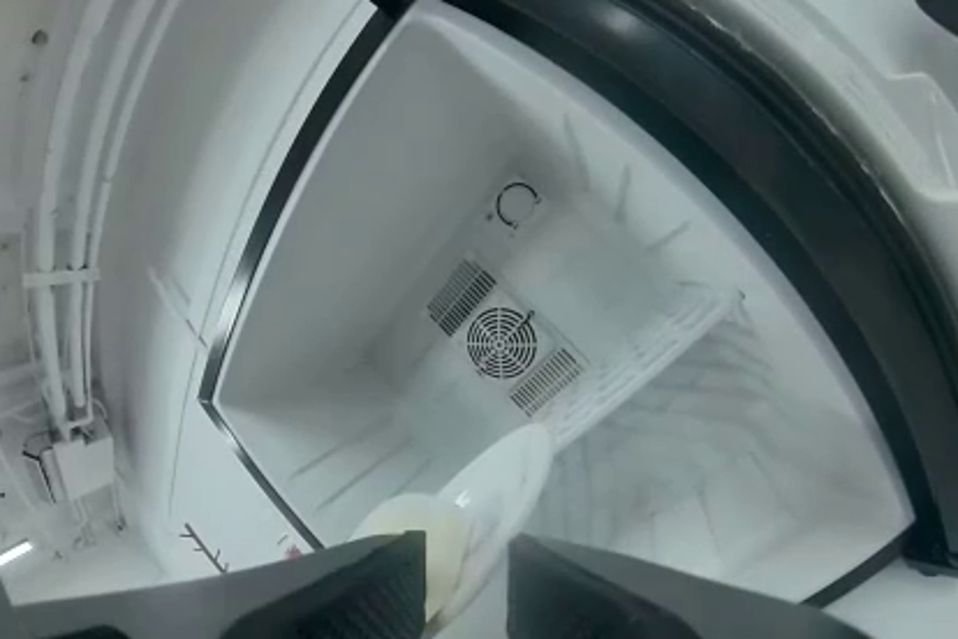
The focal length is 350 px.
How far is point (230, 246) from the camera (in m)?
1.193
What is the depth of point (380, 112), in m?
0.192
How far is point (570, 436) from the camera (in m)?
0.215
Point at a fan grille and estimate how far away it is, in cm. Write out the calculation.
Position in the image: (503, 336)
Opposite edges: (503, 306), (503, 378)
Apparent span = 378 - 306 = 72 px
Actual span ≈ 8.2 cm
Distance = focal length * actual span / apparent span = 350 * 8.2 / 72 = 39.9 cm
